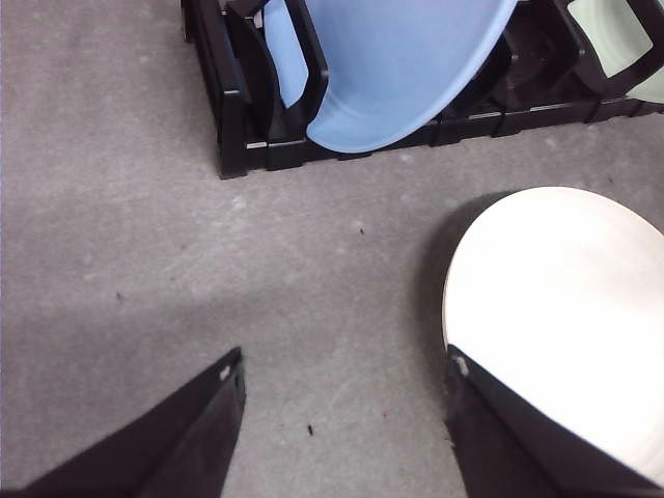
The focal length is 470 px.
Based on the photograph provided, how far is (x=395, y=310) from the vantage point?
295 millimetres

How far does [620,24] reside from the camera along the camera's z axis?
15.13 inches

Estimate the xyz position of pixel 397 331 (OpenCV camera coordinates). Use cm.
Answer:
(3.2, 5.1, 29.1)

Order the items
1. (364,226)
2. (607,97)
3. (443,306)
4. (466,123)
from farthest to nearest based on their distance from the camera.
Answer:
(607,97)
(466,123)
(364,226)
(443,306)

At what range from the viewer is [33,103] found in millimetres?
285

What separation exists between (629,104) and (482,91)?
16.2 centimetres

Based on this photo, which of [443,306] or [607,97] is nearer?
[443,306]

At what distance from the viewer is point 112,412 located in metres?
0.236

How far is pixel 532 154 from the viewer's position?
37.2 centimetres

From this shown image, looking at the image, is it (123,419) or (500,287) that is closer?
(123,419)

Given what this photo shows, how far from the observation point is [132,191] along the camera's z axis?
11.05 inches

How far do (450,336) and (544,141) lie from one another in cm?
19.6

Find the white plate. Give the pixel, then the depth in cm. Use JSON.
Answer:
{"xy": [559, 301], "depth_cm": 32.5}

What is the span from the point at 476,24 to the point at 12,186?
257mm

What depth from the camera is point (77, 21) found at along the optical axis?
31.4cm

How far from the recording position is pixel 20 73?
0.290 meters

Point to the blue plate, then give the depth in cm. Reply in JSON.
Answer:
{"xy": [393, 61], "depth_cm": 27.5}

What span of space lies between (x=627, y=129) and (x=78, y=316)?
1.431 feet

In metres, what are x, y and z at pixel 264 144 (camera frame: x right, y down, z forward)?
(-0.050, -0.064, 0.291)
